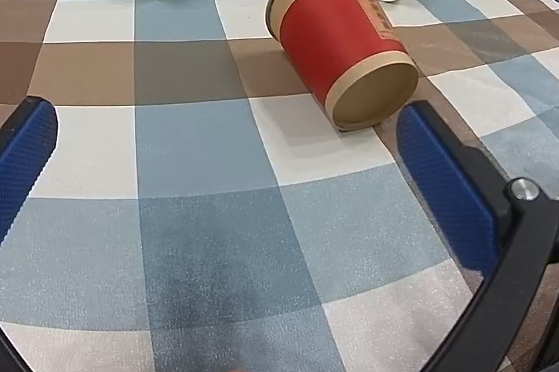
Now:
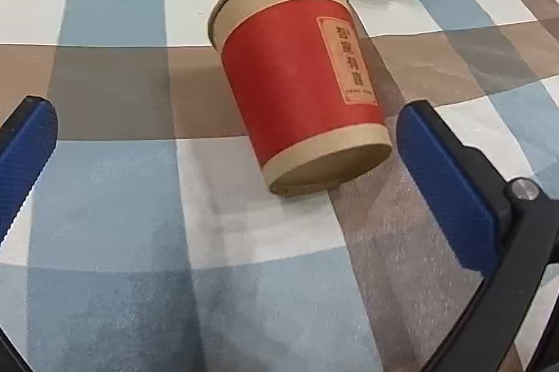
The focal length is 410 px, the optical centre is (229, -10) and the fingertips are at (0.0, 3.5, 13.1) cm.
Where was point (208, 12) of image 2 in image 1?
[262, 5]
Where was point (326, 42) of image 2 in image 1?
[360, 2]
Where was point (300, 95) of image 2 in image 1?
[346, 38]
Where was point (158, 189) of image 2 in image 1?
[240, 132]
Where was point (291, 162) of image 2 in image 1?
[346, 86]
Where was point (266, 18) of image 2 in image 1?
out of view
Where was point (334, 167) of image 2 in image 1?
[376, 103]
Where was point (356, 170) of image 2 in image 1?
[392, 105]
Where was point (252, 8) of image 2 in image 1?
out of view
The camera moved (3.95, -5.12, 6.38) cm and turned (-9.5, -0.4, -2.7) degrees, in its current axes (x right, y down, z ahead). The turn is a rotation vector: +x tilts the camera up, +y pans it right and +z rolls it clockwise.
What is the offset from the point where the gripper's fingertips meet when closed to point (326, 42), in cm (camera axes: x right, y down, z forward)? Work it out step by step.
In image 1: (360, 2)
Lens distortion: small
Corrected for the turn = (360, 2) rotated by (9.5, 0.4, 2.7) degrees = (365, -60)
Disparity in y = -60 − 42 = -102 px
Pixels from centre = -60 − (-10) = -50 px
Depth = (focal length × move down − pixels from centre × move ahead) / disparity = (410 × (-5.12) − (-50) × 6.38) / (-102) = (-2099.2 − (-319)) / (-102) = -1780.2 / (-102) = 17.5 cm
Right of the camera = (x − centre x) × depth / focal length = (326 − 229) × 17.5 / 410 = 4.1 cm
Down from the camera = (y − centre y) × depth / focal length = (42 − (-10)) × 17.5 / 410 = 2.2 cm
From the fingertips = (right, down, depth) − fingertips = (4.1, 2.2, 17.5) − (0.0, 3.5, 13.1) = (4.1, -1.3, 4.4) cm
Between the fingers? no
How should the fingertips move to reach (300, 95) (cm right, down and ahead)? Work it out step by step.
In image 1: (346, 38)
Lens distortion: small
Corrected for the turn = (346, 38) rotated by (9.5, 0.4, 2.7) degrees = (348, -25)
Disparity in y = -25 − 95 = -120 px
Pixels from centre = -25 − (-10) = -15 px
Depth = (focal length × move down − pixels from centre × move ahead) / disparity = (410 × (-5.12) − (-15) × 6.38) / (-120) = (-2099.2 − (-95.7)) / (-120) = -2003.5 / (-120) = 16.7 cm
Right of the camera ≈ 3.0 cm
Down from the camera ≈ 4.5 cm
From the fingertips = (right, down, depth) − fingertips = (3.0, 4.5, 16.7) − (0.0, 3.5, 13.1) = (3.0, 1.0, 3.6) cm
Between the fingers? no
